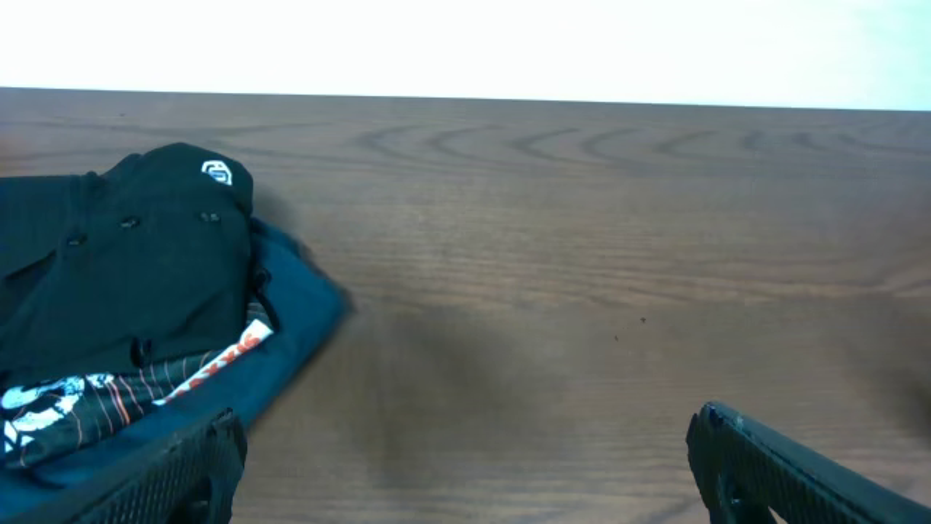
<question>how far to the black tee at (x=131, y=262) from the fingertips
[A] 11.7 in [B] 22.9 in</question>
<answer>[A] 11.7 in</answer>
<question>What is the current distance between the fingertips and the navy tee at (x=291, y=315)?
[A] 5.9 in [B] 3.0 in [C] 11.6 in</question>
<answer>[C] 11.6 in</answer>
